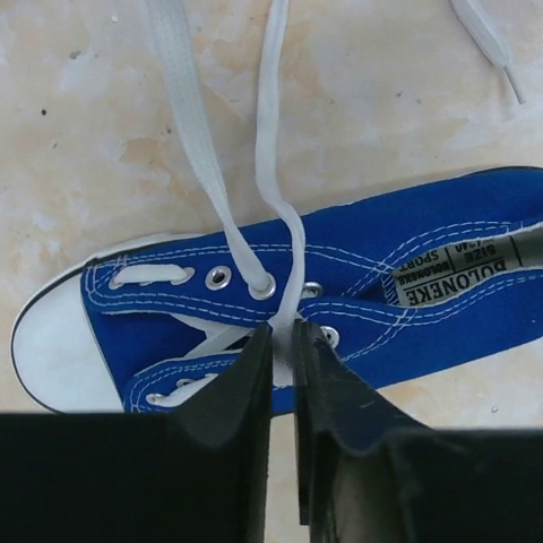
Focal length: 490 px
[request] What depth does the camera see the blue canvas sneaker at <441, 270> at?
[A] 27.8cm
[B] 16.6cm
[reply] B
[request] Estimate the left/right move needed to align the gripper with the blue canvas sneaker at <441, 270>.
[A] right by 5.2cm
[B] left by 5.2cm
[reply] A
